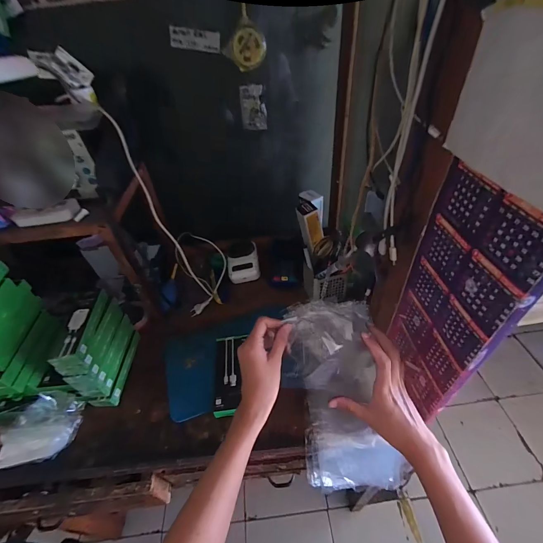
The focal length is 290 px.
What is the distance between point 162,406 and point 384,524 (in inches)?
35.48

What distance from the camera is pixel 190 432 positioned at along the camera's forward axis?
1.685 ft

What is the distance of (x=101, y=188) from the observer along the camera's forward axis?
442 millimetres

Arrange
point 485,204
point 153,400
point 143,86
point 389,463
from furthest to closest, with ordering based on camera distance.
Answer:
point 143,86
point 153,400
point 389,463
point 485,204

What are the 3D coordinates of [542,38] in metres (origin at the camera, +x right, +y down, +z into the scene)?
(0.185, -0.159, 0.195)

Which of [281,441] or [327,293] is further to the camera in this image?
[327,293]

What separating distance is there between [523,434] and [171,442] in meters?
1.414

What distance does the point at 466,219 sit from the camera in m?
0.290

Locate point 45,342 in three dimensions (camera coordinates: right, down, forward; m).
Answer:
(-0.453, 0.142, 0.574)

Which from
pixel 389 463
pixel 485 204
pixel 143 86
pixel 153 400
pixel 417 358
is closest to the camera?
pixel 485 204

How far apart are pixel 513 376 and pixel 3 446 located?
1.743 meters

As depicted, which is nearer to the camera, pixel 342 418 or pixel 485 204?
pixel 485 204

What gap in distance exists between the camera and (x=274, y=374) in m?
0.362

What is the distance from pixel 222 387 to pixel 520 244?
49.0 centimetres

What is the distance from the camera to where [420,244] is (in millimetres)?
380

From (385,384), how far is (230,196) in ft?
2.719

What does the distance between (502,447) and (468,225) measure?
1369 millimetres

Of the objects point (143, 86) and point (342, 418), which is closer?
point (342, 418)

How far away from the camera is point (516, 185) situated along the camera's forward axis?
228 mm

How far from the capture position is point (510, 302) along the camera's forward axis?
253 millimetres

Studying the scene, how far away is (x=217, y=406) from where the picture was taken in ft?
1.687

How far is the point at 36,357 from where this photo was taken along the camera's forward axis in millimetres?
548

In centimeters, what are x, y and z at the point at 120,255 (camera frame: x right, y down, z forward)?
(-27.1, -2.9, 51.4)
